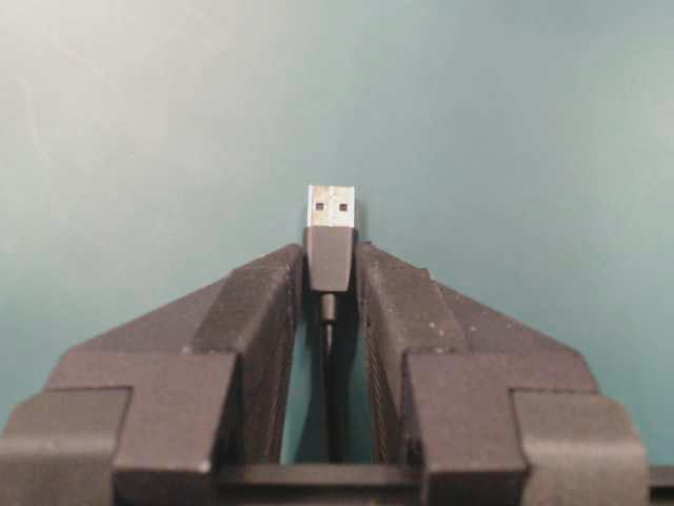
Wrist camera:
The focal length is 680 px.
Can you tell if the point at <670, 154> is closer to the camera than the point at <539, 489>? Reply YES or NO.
NO

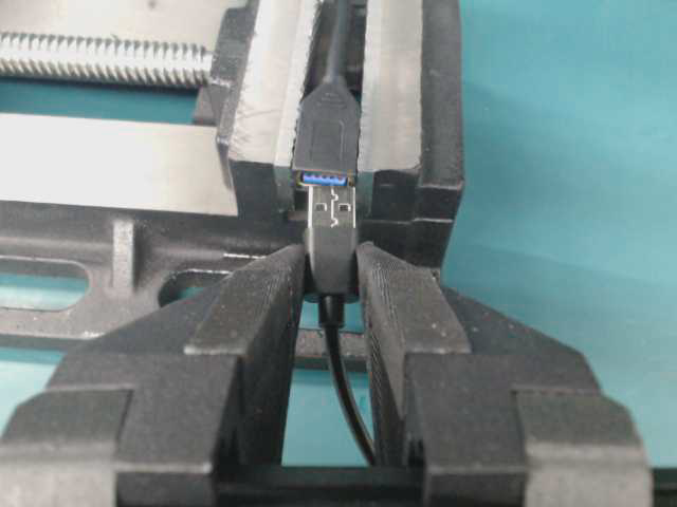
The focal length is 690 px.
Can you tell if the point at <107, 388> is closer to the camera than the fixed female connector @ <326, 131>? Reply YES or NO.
YES

